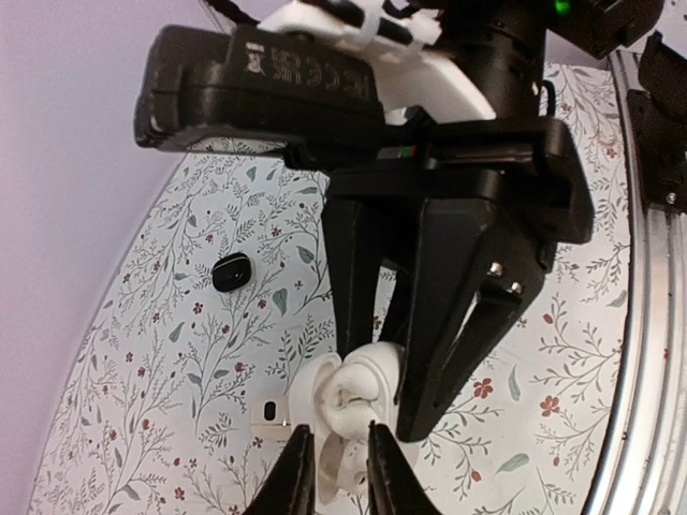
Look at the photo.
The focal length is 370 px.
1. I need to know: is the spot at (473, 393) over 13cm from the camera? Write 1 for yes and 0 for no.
1
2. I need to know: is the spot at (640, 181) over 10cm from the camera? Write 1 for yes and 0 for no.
1
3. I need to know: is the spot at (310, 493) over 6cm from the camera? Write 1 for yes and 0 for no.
1
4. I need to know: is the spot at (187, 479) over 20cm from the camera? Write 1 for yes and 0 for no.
1
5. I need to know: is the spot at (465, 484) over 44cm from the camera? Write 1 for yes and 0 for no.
0
